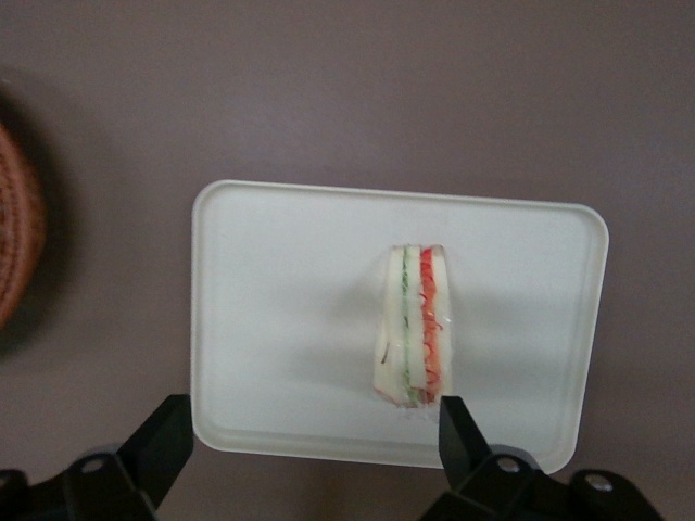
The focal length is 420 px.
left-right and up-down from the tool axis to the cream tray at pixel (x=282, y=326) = Left by 0.051 meters; down by 0.044 meters
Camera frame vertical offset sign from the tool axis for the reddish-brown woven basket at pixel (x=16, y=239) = Up
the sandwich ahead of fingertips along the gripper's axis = 0.171 meters
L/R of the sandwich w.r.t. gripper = Right
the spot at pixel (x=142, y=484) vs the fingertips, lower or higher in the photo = Lower
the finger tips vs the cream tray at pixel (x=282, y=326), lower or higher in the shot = Lower
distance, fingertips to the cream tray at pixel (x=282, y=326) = 0.244 meters
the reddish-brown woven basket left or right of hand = Left
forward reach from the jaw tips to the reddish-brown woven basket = 0.193 meters
